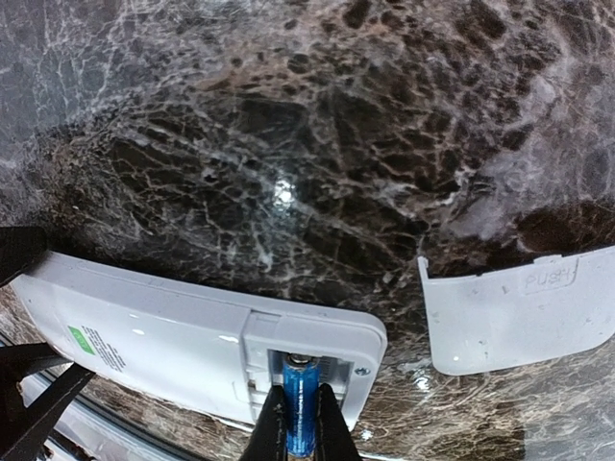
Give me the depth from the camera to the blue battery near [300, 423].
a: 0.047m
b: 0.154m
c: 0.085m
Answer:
c
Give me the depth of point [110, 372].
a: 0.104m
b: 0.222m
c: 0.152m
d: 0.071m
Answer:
a
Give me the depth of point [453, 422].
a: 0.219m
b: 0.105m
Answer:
b
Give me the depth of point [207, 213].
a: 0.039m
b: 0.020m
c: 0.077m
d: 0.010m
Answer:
c
